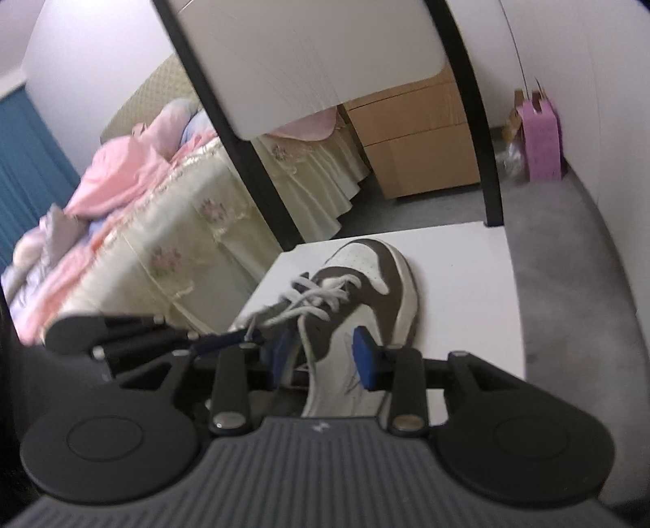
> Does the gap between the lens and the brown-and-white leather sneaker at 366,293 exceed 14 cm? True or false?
true
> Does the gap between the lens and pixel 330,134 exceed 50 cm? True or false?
true
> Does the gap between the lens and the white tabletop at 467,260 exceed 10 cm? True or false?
true
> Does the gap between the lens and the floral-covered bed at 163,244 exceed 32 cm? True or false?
true
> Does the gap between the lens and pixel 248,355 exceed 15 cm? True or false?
false
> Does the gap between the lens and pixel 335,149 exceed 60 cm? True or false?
true
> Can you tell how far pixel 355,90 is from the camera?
29.4 cm from the camera.
